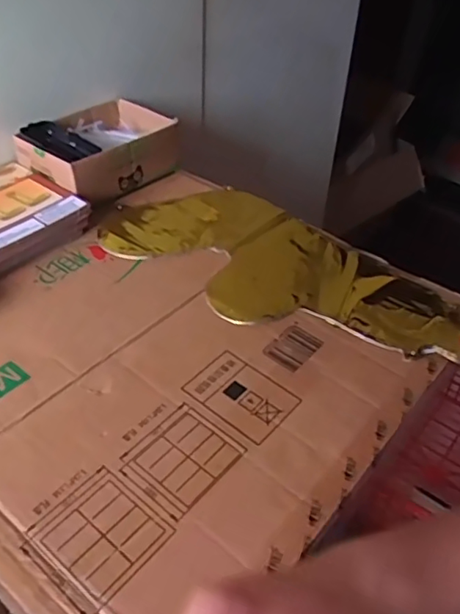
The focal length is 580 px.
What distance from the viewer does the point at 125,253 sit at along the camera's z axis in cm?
67.8

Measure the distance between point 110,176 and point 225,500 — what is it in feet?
1.532

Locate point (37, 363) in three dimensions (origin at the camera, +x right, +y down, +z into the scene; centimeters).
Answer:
(-18.2, 5.3, 54.4)

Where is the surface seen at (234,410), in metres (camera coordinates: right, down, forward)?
(0.004, 0.092, 0.514)

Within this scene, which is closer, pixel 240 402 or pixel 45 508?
pixel 45 508

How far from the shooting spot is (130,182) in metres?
0.777

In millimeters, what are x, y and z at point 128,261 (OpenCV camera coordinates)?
(-118, -52, 670)

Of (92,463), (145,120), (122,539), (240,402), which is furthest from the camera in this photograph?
(145,120)

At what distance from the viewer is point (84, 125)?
2.745 feet

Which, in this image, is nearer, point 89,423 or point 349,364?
point 89,423

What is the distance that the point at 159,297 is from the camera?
0.622m

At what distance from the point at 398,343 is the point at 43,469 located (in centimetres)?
35.5

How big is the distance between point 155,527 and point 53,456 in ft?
0.342

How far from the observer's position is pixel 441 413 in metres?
1.042

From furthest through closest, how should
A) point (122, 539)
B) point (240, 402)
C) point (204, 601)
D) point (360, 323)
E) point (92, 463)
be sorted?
point (360, 323) > point (240, 402) > point (92, 463) > point (122, 539) > point (204, 601)

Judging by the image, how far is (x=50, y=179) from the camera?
2.430ft

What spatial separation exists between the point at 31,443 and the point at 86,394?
0.201ft

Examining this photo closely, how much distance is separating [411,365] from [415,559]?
0.948ft

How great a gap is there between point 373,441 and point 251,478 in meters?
0.114

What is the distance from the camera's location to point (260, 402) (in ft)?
1.718

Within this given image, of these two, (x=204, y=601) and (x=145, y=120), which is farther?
(x=145, y=120)

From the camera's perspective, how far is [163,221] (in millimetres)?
725

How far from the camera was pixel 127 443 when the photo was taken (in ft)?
1.576
